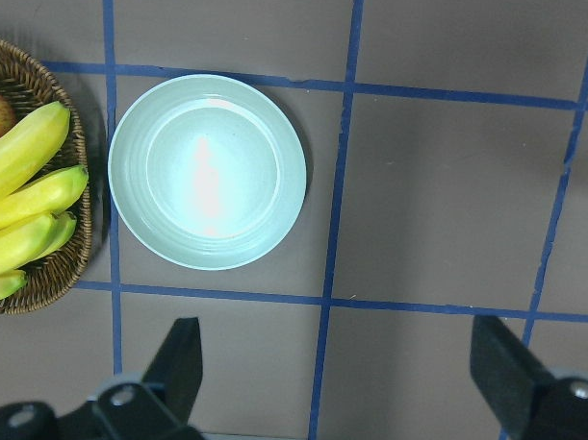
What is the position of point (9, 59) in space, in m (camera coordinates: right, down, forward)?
(-0.266, -0.151, 0.423)

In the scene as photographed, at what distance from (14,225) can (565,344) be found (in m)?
0.61

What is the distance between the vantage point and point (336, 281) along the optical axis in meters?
0.51

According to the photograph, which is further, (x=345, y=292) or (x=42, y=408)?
(x=345, y=292)

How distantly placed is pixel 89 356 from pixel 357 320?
1.045 ft

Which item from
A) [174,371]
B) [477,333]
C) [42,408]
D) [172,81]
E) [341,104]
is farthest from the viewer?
[341,104]

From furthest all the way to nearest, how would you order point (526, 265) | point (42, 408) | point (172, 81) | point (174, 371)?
point (526, 265) > point (172, 81) > point (174, 371) > point (42, 408)

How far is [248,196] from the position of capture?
18.63 inches

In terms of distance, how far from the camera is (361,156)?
0.47m

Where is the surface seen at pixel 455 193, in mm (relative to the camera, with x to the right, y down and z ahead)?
(173, -28, 478)

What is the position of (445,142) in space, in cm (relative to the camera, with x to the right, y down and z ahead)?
(15.7, -8.0, 46.4)

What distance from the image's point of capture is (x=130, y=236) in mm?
496

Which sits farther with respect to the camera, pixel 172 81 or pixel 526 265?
pixel 526 265

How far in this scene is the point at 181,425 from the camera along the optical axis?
0.08 m

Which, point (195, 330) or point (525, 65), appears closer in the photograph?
point (195, 330)

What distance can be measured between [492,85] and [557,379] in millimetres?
405

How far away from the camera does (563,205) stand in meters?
0.48

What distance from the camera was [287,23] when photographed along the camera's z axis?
0.43 m

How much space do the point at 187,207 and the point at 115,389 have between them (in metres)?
0.39

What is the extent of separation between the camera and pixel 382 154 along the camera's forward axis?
46.8cm

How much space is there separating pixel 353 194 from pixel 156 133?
0.696 ft

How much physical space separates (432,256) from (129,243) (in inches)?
13.18

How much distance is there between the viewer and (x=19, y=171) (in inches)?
15.83
